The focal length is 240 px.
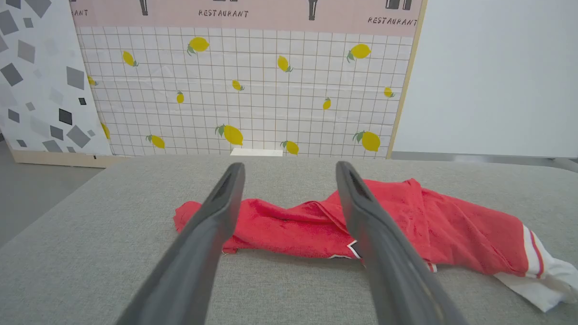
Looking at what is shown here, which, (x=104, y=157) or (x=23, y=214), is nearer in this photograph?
(x=23, y=214)

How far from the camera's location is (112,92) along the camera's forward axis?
904mm

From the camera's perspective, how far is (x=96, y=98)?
0.913 metres

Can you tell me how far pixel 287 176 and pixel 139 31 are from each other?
0.835 m

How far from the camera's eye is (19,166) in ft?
3.493

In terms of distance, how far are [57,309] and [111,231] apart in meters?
0.099

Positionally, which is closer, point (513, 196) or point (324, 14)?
point (513, 196)

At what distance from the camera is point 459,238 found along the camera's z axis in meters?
0.257

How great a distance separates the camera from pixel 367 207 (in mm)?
81

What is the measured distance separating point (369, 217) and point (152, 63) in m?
1.030

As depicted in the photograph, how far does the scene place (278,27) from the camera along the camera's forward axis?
805mm

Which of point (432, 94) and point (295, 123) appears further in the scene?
point (432, 94)

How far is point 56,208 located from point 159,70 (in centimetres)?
70.0

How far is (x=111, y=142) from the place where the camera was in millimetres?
1013

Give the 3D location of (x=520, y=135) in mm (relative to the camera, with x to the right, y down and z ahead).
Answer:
(1187, -139, 1181)

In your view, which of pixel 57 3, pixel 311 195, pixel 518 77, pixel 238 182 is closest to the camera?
pixel 238 182

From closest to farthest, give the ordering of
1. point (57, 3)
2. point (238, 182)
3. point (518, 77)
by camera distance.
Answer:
1. point (238, 182)
2. point (57, 3)
3. point (518, 77)

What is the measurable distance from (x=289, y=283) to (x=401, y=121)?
111.4 cm

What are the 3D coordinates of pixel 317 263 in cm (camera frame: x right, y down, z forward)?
(3.1, 11.0, 25.8)

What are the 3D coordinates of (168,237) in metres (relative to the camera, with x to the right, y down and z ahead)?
(-0.146, 0.091, 0.281)

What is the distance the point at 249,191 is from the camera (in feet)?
1.200

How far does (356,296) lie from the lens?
22.9 centimetres

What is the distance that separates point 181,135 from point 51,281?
840 mm
